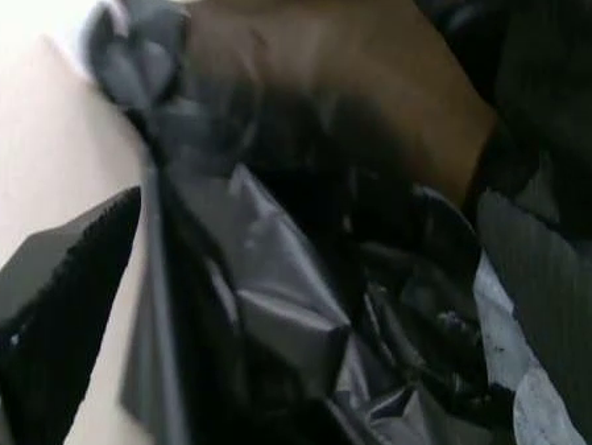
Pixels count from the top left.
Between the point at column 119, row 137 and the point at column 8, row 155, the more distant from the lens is the point at column 119, row 137.
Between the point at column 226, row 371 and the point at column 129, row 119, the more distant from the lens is the point at column 129, row 119.
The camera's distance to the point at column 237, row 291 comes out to 26.8 centimetres.
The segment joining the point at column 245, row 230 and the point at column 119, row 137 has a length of 10.6 centimetres.
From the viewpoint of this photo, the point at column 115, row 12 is 27.9 centimetres away.
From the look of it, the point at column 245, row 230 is 27.7 centimetres from the camera.
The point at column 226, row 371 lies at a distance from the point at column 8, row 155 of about 16.4 centimetres.
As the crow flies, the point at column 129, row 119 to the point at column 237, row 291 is 12.7 centimetres.
